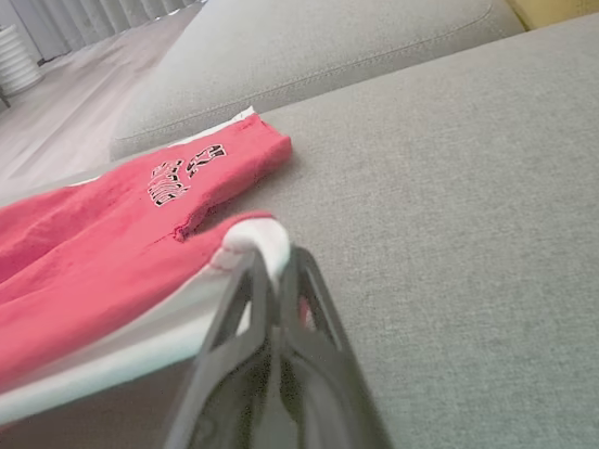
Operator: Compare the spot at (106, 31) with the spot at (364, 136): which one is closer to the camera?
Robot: The spot at (364, 136).
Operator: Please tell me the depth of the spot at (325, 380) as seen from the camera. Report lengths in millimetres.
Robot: 73 mm.
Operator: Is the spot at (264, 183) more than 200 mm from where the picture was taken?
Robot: Yep.
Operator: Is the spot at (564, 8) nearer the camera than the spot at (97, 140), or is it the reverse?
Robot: The spot at (564, 8).
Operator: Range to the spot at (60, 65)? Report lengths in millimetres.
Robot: 3557 mm.
